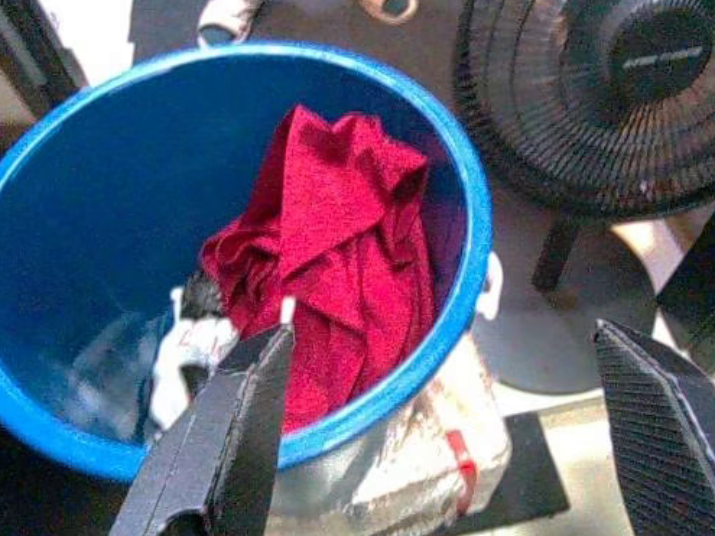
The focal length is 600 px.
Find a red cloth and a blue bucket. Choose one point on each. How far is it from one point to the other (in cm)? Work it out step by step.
Red cloth: pixel (330, 234), depth ≈ 40.1 cm
Blue bucket: pixel (77, 213), depth ≈ 43.2 cm
Offset across the image ≈ 18.7 cm
Depth offset = 43.2 − 40.1 = 3.1 cm
Distance = √(offset across the image² + depth offset²) = √(18.7² + 3.1²) = 19.0 cm
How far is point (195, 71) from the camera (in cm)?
43.9
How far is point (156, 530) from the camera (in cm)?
6.5
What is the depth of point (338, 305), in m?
0.39
